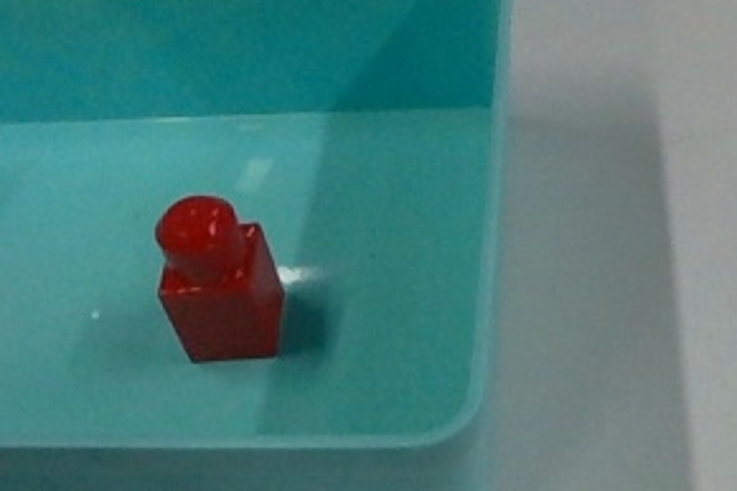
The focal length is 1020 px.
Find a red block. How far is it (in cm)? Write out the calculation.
Pixel: (222, 296)
Edges: (160, 280), (277, 275)
Span in the image = √((277 − 160)² + (280 − 275)²) = 117 px
True span ≈ 3.8 cm
Depth = focal length × true span / span in the image = 1020 × 3.8 / 117 = 33.1 cm
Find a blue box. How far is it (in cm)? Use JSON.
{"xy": [301, 69], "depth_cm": 41.9}
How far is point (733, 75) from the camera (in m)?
0.44
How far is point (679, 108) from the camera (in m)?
0.42
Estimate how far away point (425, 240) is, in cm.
37.8
